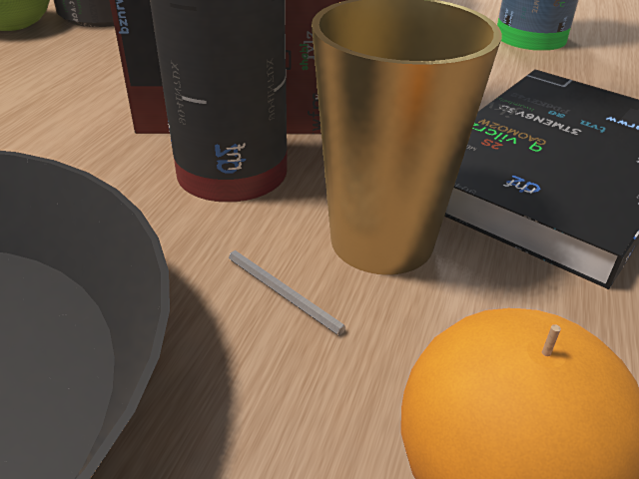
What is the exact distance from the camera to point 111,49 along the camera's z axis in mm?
503

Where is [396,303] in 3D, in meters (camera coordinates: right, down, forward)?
(0.035, 0.030, 0.281)

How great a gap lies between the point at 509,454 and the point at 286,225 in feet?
0.624

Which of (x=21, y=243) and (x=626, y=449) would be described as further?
(x=21, y=243)

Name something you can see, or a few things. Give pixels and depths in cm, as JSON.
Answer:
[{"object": "book", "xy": [555, 175], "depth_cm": 33.0}]

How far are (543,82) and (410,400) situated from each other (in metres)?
0.310

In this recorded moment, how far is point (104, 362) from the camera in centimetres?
24.6

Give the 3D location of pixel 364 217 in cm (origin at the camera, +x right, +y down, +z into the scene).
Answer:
(2.0, -1.0, 27.3)

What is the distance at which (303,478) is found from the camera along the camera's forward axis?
0.213 m

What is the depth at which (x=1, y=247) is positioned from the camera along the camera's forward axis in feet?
0.972

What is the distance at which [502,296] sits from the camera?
28.6 centimetres

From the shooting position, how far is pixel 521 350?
0.172 meters

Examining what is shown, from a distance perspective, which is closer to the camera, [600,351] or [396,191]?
[600,351]

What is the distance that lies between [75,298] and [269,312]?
0.284 feet

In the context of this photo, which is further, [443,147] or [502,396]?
[443,147]

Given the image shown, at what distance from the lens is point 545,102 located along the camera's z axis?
398 millimetres

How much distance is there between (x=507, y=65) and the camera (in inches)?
19.49

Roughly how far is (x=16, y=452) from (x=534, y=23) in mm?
481
